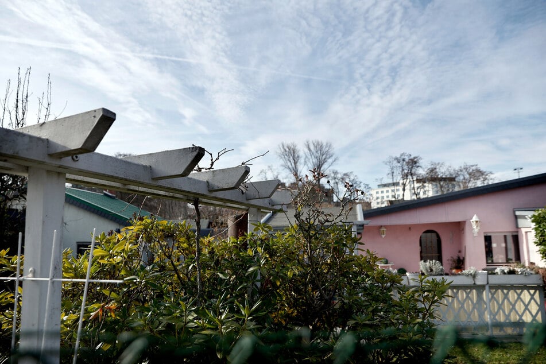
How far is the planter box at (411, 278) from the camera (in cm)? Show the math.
Edges: (401, 278), (419, 278)
Physical size ≈ 30.9 cm
Apparent size = 419 - 401 = 18 px
Focal length ≈ 360 px
Depth = focal length × physical size / apparent size = 360 × 30.9 / 18 = 618.0 cm
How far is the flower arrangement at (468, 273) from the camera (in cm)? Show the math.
Edges: (459, 272), (475, 277)
Physical size ≈ 28.3 cm
Apparent size = √((475 - 459)² + (277 - 272)²) = 17 px
Depth = focal length × physical size / apparent size = 360 × 28.3 / 17 = 599.3 cm
